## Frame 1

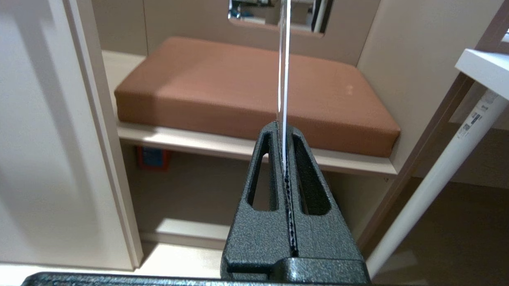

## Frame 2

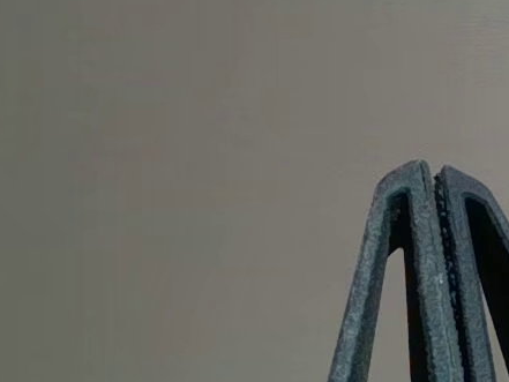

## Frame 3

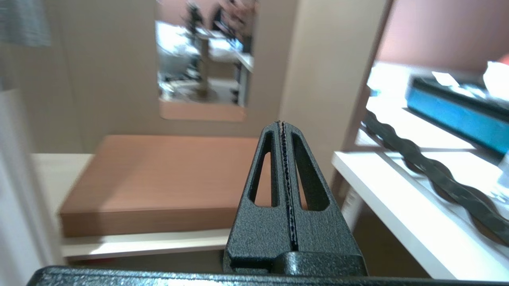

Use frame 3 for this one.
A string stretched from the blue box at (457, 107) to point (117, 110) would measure 119 centimeters.
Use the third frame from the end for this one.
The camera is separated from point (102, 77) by 47 centimeters.
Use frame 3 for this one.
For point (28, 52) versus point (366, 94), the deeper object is point (28, 52).
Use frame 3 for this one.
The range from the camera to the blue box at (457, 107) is 83 centimeters.
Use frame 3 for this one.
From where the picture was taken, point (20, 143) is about 41 centimeters away.
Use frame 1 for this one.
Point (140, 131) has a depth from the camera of 63 centimeters.
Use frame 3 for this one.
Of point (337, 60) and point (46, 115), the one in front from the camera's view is point (337, 60).
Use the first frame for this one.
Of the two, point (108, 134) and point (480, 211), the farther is point (480, 211).
